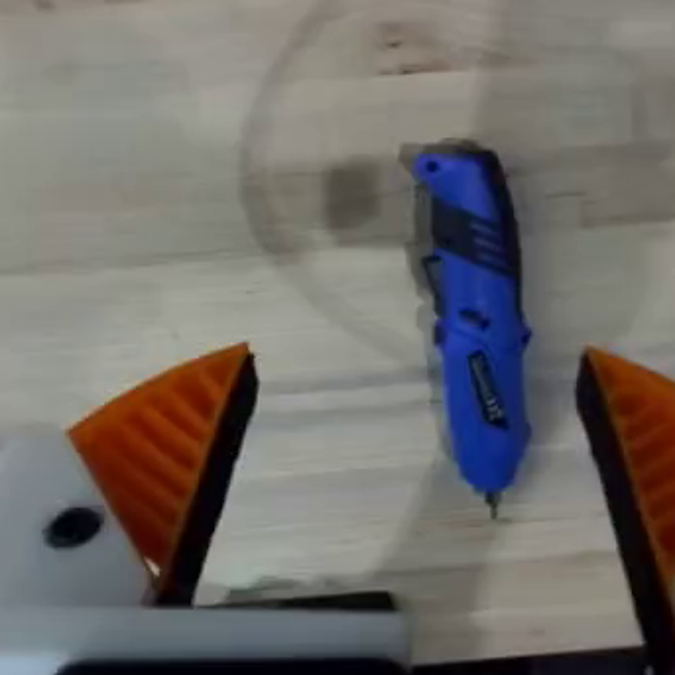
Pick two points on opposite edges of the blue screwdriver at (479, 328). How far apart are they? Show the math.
True size ≈ 5.1 cm
Edge pixels: (434, 334), (526, 323)
Apparent size = √((526 - 434)² + (334 - 323)²) = 93 px
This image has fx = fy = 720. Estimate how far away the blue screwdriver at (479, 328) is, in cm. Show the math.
Depth = focal length · true size / apparent size = 720 · 5.1 / 93 = 39.5 cm
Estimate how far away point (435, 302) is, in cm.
40.4
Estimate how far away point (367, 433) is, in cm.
45.7
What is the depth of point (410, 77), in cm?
38.6
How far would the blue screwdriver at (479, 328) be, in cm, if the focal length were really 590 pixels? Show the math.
Depth = focal length · true size / apparent size = 590 · 5.1 / 93 = 32.4 cm
